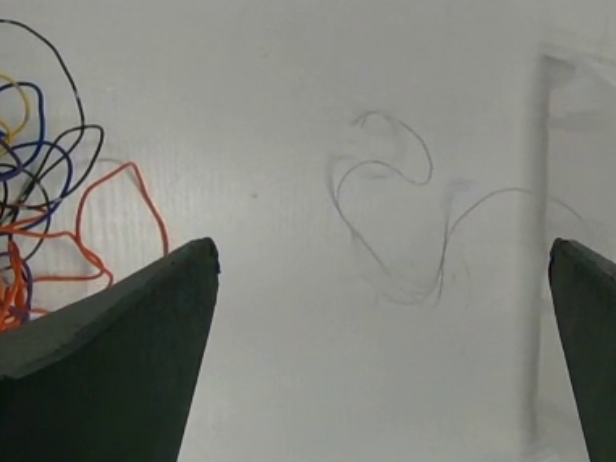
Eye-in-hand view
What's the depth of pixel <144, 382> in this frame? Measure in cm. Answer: 11.2 cm from the camera.
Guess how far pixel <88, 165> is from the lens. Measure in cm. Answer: That's 32.5 cm.
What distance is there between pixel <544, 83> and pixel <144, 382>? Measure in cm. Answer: About 49.9 cm.
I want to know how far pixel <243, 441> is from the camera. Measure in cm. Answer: It's 39.0 cm away.
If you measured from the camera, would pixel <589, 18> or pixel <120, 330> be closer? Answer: Pixel <120, 330> is closer to the camera.
